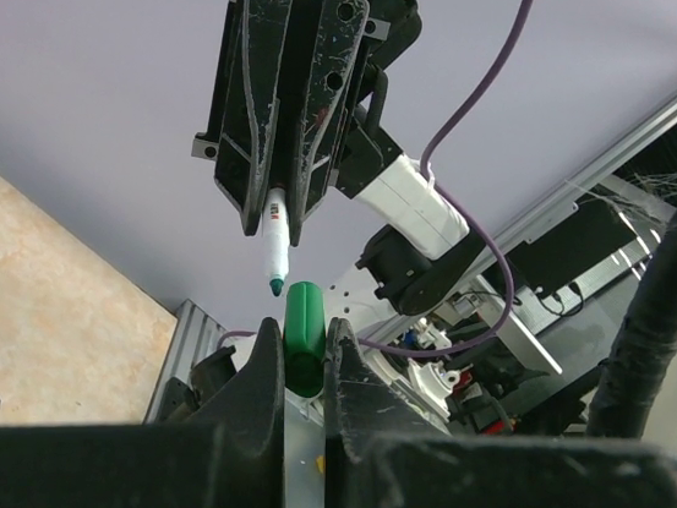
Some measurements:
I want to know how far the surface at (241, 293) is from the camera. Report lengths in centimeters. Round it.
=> about 95 cm
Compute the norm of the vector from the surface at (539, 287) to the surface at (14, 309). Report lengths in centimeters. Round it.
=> about 91 cm
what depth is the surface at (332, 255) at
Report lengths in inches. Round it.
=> about 37 in
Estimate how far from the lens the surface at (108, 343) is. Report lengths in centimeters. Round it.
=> about 70 cm
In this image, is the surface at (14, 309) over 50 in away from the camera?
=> nope
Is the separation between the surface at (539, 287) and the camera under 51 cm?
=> nope
